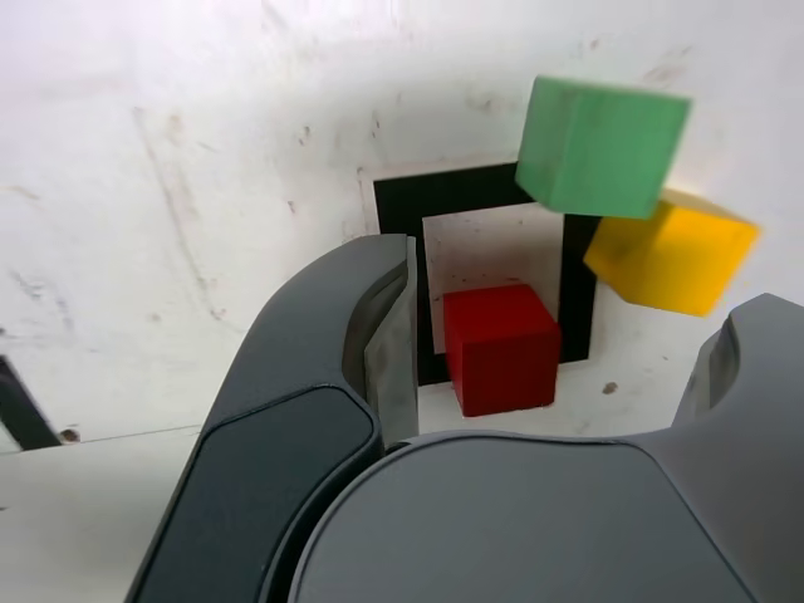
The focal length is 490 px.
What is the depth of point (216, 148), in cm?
17.7
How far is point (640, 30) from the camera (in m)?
0.170
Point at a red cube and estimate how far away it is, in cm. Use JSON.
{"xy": [501, 347], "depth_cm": 18.7}
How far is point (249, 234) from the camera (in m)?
0.195
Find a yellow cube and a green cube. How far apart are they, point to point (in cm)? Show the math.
Yellow cube: at (671, 254), depth ≈ 16.9 cm
Green cube: at (601, 146), depth ≈ 14.8 cm
Gap in the image plane ≈ 4.5 cm
Depth gap = 16.9 - 14.8 = 2.1 cm
Distance = √(gap in the image plane² + depth gap²) = √(4.5² + 2.1²) = 5.0 cm
